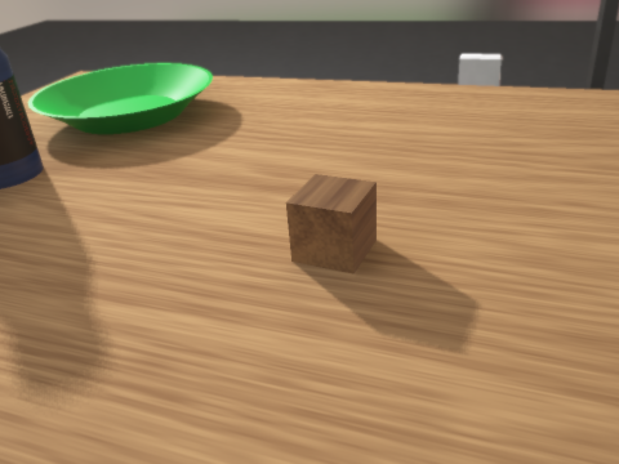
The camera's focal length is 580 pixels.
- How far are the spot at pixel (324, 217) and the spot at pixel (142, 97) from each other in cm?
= 31.2
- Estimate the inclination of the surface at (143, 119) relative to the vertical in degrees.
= 51
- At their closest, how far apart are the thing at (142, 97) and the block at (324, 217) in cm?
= 18.1
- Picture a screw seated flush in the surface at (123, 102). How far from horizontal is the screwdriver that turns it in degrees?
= 88
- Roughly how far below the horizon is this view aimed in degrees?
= 30
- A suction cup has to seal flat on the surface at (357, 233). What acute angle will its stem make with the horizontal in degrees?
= 0
